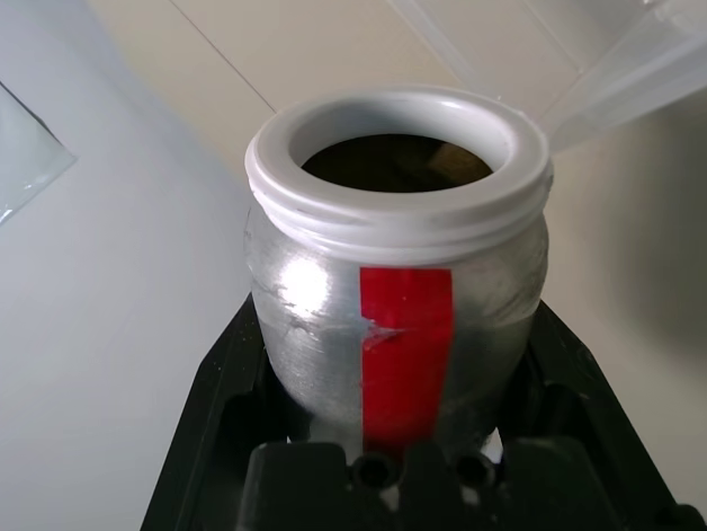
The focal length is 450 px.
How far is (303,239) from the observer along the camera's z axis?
0.216 feet

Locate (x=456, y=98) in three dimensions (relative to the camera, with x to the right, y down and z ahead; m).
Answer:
(0.019, -0.031, 0.081)

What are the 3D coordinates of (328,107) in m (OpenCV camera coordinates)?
(-0.005, -0.029, 0.083)

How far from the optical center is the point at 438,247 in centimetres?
6.1

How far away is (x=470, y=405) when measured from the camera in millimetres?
76

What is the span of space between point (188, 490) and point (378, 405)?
3.1cm

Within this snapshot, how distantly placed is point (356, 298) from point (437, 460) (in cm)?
2.5

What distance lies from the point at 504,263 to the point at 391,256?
1.8 centimetres

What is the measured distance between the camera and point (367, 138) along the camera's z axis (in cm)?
8.7

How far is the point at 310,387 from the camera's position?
0.075 m

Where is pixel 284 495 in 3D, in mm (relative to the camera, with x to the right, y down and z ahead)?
(-9, 30, 58)

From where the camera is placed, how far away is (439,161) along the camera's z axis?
8.8 centimetres

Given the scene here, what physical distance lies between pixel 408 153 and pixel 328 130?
0.055 ft

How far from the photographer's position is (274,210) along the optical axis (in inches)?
2.64

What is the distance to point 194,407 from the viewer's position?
0.075 metres

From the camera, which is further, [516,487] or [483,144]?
[483,144]

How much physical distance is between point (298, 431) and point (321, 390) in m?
0.016

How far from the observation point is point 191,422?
72 millimetres
